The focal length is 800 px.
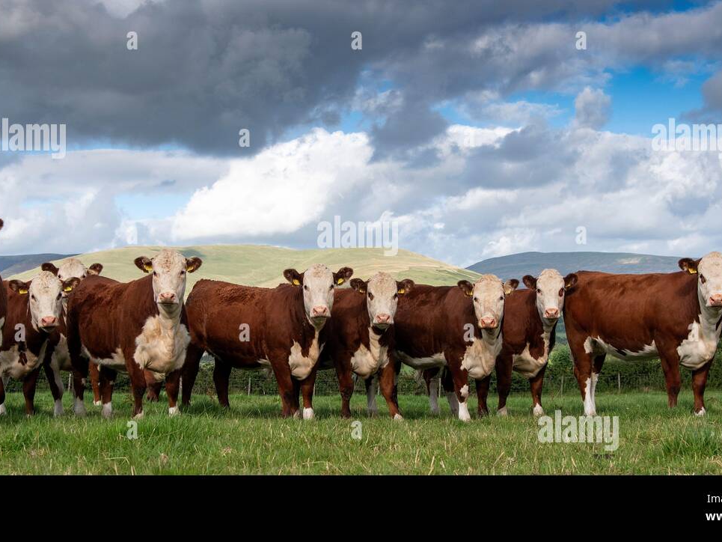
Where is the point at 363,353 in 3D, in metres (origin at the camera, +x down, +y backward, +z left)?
(1.45, -14.09, -0.05)

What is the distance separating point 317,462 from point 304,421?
4.33 m

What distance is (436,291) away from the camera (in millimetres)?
15608

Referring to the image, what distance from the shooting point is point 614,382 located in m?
37.2

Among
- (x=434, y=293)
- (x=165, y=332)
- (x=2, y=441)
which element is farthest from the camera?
(x=434, y=293)

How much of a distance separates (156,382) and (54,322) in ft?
6.29

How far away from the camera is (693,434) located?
8.59 metres

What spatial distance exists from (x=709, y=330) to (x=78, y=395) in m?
11.2

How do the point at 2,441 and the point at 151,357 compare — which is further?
the point at 151,357

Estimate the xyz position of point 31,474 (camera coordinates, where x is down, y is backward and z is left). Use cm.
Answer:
(180, -707, 291)

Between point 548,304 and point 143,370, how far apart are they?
7.26m

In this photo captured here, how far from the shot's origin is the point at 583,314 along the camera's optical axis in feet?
50.8

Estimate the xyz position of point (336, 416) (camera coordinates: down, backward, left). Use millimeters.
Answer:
(2585, -14248, 439)

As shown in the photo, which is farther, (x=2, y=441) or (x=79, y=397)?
(x=79, y=397)

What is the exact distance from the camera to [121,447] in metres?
8.26

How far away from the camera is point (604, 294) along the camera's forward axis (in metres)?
15.2

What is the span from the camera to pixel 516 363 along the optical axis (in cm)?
1550

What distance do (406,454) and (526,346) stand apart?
7.46 metres

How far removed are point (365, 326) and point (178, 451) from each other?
6.22 meters

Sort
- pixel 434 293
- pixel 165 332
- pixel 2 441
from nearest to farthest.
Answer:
pixel 2 441
pixel 165 332
pixel 434 293

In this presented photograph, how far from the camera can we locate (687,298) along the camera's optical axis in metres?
14.2

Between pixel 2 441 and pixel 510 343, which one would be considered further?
pixel 510 343
